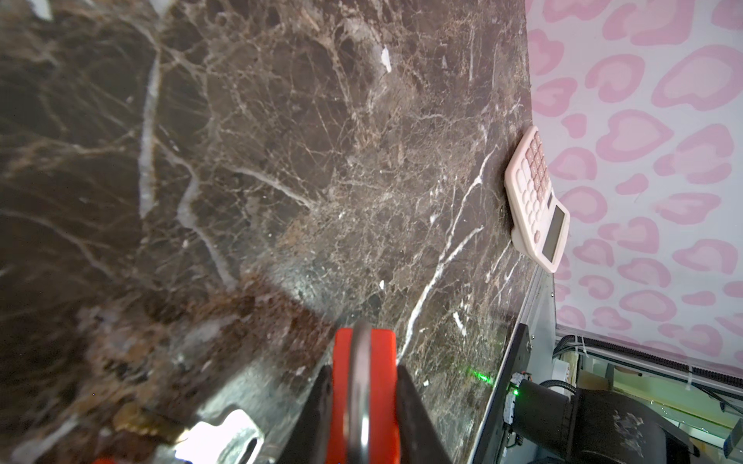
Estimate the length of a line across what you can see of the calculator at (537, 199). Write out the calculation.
Physical span: about 16.5 cm
Endpoints: (528, 129), (546, 269)
Apparent span = sqrt((546 - 528)^2 + (269 - 129)^2) = 141 px
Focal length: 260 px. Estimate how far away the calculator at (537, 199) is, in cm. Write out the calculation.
Distance from the camera = focal length * physical span / apparent span = 260 * 16.5 / 141 = 30.4 cm
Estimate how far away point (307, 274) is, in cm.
11.7
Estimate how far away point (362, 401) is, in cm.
7.3
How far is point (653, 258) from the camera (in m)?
0.440
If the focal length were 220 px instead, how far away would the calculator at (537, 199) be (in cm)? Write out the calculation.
Distance from the camera = focal length * physical span / apparent span = 220 * 16.5 / 141 = 25.7 cm
